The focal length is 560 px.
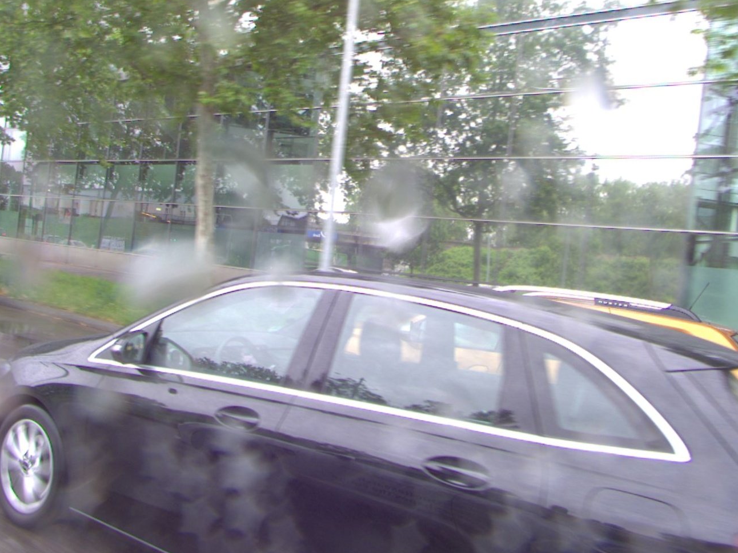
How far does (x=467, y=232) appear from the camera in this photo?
18.7 meters

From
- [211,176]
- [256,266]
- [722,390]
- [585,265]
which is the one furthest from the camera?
[256,266]

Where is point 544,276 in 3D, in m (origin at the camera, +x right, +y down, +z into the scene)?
(5.33, 0.01, 17.46)

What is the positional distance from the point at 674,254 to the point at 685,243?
0.35 m

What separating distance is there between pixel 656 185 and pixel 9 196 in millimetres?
33897

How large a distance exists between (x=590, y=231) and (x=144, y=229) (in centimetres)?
3322

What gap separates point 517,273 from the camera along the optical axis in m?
17.9

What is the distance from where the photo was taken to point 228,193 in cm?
4031

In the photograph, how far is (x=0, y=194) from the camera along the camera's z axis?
1306 inches

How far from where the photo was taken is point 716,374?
1784mm

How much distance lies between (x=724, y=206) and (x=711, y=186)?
0.60 m

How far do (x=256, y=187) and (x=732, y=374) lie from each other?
2795 centimetres

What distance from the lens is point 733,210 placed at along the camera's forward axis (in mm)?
15214

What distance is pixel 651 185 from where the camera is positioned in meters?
16.2

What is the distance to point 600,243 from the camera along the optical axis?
16.7 meters

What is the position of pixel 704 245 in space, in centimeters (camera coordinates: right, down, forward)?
(893, -79, 1544)

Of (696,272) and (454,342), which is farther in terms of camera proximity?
(696,272)

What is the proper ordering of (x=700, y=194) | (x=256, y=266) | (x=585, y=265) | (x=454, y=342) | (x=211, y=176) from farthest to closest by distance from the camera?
(x=256, y=266), (x=585, y=265), (x=700, y=194), (x=211, y=176), (x=454, y=342)

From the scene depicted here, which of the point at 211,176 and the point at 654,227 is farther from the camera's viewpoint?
the point at 654,227

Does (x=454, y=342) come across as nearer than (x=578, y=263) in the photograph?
Yes

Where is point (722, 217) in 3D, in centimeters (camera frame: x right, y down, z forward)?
(931, -151, 1527)

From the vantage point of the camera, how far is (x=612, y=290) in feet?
54.1

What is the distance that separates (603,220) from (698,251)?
252 centimetres
